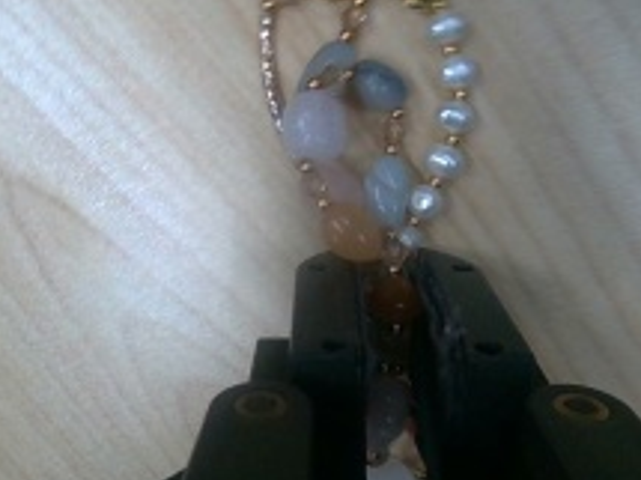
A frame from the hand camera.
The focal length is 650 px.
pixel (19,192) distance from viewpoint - 112 mm
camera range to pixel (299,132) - 106 mm
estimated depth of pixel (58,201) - 112 mm
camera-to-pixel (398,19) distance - 105 mm
